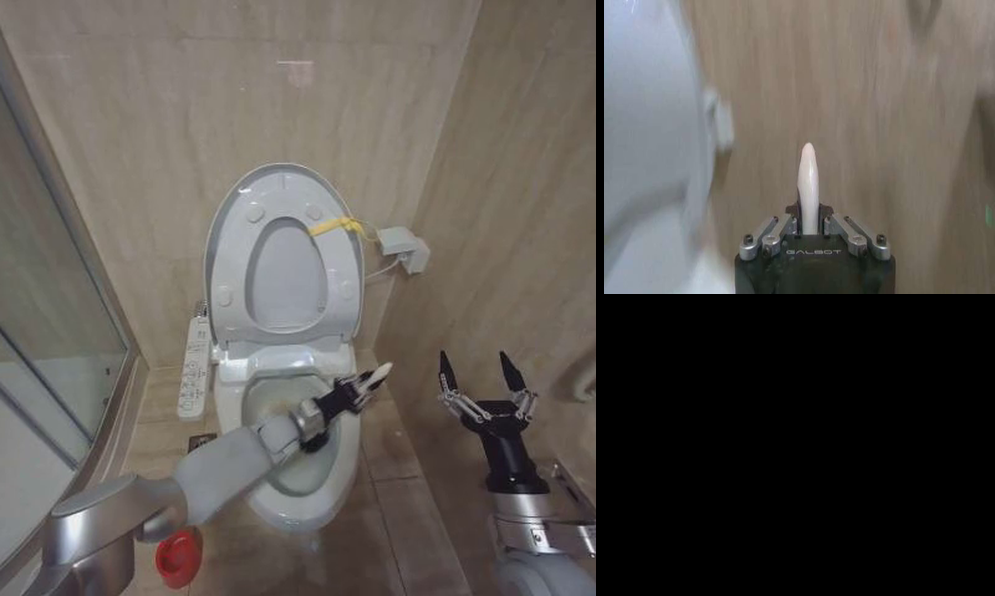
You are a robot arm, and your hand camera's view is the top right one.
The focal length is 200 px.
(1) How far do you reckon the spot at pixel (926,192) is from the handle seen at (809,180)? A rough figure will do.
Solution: 11 in
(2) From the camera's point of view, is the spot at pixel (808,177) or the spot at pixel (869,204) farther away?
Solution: The spot at pixel (869,204)
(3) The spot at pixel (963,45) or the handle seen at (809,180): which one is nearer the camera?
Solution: The handle seen at (809,180)
